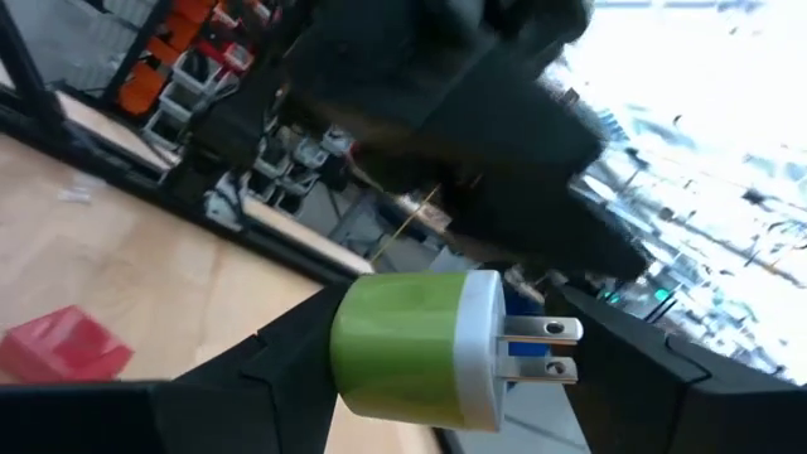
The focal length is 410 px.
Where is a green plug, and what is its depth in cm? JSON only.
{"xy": [410, 344], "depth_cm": 8.4}
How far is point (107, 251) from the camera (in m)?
0.390
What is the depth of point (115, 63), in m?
2.145
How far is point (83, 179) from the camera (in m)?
0.448
